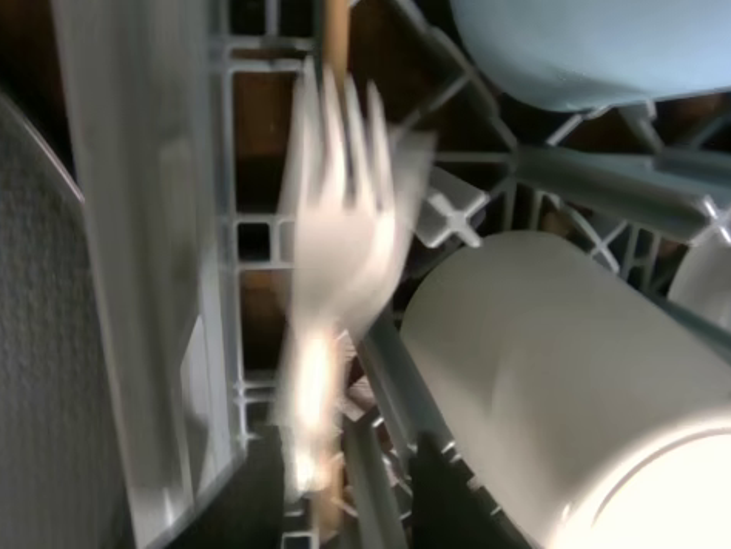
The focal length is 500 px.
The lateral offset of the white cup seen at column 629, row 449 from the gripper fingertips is 5.3 centimeters to the right.
